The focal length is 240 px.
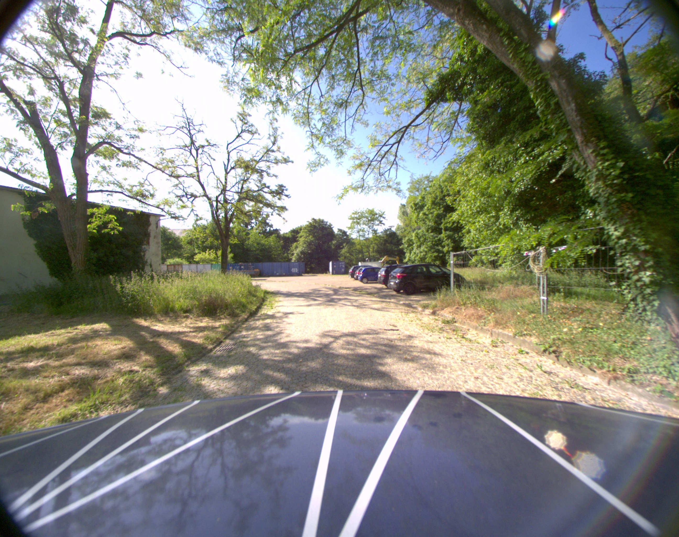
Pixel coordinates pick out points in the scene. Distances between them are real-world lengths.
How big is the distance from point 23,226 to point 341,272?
36.3 metres

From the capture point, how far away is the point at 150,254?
17030 mm

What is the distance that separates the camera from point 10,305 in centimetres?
778

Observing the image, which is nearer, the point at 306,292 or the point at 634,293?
the point at 634,293

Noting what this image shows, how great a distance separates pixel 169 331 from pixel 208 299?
198 centimetres

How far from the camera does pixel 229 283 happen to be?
43.6 feet

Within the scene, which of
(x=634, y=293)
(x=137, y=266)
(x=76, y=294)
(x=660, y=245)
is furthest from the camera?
(x=137, y=266)

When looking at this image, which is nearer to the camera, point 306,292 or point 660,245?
point 660,245

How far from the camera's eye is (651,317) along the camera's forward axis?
102 inches

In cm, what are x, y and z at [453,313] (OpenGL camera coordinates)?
(336, -126, -710)

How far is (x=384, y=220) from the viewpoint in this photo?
56470 millimetres

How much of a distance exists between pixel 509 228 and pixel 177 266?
4810 centimetres

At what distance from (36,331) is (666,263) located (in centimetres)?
1271

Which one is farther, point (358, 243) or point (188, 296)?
point (358, 243)

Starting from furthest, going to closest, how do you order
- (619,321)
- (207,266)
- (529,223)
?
(207,266) → (529,223) → (619,321)

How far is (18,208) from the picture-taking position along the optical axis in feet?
31.7

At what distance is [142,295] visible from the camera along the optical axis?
28.5ft

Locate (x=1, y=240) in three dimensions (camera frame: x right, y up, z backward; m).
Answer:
(-13.00, 1.19, -9.15)

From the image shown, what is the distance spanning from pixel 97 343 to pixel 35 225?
9883mm

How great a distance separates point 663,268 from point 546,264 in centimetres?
181

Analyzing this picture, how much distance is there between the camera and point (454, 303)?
7545 mm

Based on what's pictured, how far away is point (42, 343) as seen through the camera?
17.2ft

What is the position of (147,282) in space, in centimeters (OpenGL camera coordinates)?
(-805, -45, -995)
